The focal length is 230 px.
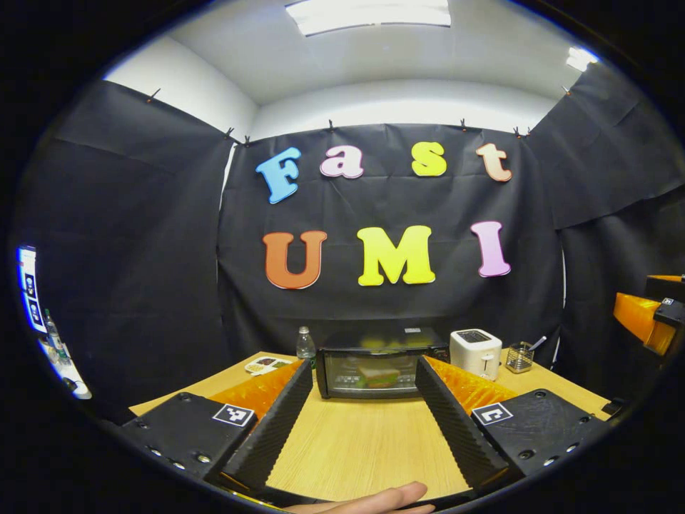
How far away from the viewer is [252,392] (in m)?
0.093

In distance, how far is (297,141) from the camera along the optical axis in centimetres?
123.5

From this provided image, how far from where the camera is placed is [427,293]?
966mm

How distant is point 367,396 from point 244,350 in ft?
2.540

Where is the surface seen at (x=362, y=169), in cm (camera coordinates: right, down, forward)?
(9.5, -53.2, 113.8)

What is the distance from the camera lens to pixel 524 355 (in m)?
0.495

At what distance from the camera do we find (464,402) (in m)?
0.076

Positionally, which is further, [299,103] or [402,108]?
[299,103]

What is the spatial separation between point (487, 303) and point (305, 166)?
1.237m

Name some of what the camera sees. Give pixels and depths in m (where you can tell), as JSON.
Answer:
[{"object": "water bottle", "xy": [304, 344]}, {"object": "electric oven", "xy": [377, 371], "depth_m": 0.525}, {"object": "small wire holder", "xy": [520, 357]}, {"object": "white toaster", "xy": [477, 353], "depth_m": 0.494}, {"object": "divided snack dish", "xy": [266, 365], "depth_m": 0.743}]

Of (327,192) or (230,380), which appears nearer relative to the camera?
(230,380)

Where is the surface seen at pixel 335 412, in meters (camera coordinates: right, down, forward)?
(-0.034, 0.458, 0.466)

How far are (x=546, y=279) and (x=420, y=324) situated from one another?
66.6cm

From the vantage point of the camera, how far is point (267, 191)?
46.66 inches

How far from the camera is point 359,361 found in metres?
0.527

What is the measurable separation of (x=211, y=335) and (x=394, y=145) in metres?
1.511

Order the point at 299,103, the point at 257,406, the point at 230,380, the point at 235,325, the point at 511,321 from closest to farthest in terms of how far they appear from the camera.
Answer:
the point at 257,406 < the point at 230,380 < the point at 511,321 < the point at 235,325 < the point at 299,103

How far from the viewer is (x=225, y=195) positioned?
3.825 ft
